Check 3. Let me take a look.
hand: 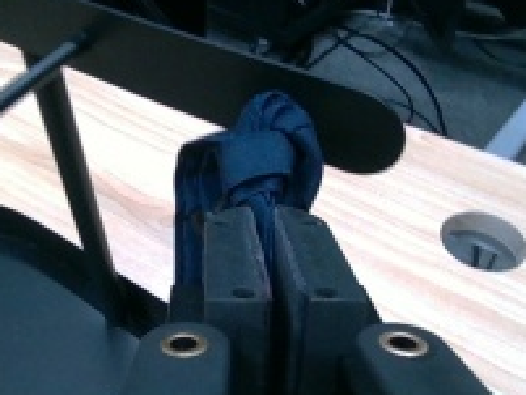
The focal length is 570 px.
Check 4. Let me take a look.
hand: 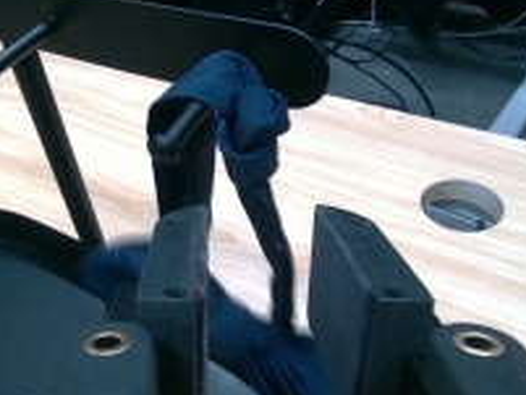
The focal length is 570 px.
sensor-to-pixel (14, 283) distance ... 333 mm
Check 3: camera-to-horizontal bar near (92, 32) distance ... 154 mm
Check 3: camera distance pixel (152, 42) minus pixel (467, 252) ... -212 mm
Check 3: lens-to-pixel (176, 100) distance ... 155 mm
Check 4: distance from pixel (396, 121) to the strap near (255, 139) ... 324 mm
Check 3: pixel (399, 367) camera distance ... 67 mm
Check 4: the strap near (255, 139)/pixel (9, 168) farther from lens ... pixel (9, 168)
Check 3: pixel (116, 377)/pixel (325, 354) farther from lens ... pixel (116, 377)
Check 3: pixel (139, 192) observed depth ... 378 mm
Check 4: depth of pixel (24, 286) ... 331 mm
